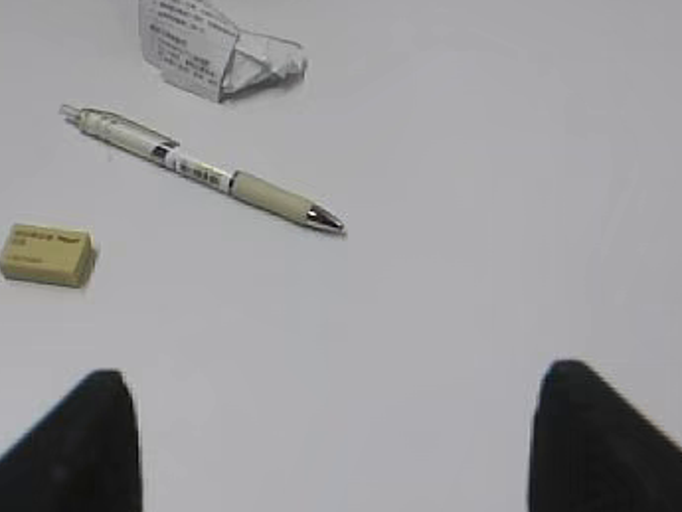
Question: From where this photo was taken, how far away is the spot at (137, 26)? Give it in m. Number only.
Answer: 0.497

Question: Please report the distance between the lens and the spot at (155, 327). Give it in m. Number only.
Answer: 0.392

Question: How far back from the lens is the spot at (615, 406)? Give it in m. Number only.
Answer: 0.106

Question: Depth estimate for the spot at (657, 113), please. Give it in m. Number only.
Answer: 0.480

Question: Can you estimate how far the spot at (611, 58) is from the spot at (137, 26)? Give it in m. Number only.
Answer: 0.246

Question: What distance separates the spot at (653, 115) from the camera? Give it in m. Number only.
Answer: 0.479

